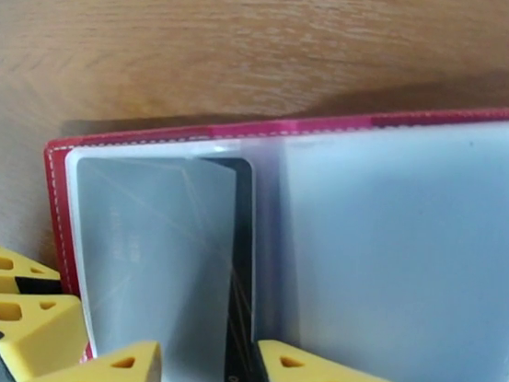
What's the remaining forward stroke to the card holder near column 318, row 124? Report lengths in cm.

About 2.2 centimetres.

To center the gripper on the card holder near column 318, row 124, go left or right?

It's right for the card holder near column 318, row 124.

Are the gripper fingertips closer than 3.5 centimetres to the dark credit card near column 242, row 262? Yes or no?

yes

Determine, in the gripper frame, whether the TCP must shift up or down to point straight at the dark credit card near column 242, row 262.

Go up.

